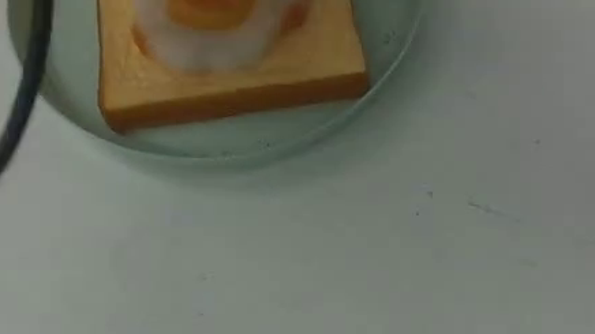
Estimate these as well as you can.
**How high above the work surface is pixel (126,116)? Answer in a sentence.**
Its height is 16 millimeters.

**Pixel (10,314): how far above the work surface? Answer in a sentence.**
Its height is 0 millimeters.

